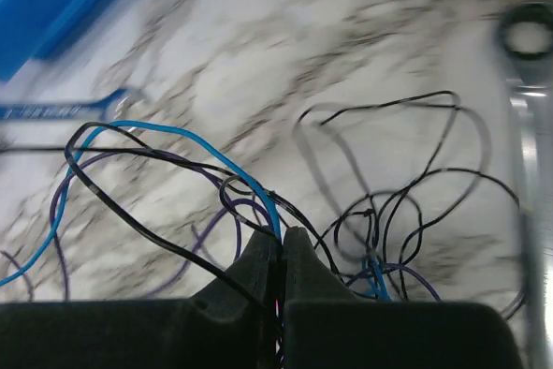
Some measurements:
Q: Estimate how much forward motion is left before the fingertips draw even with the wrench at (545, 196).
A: 18mm
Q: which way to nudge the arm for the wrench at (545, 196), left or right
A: Right
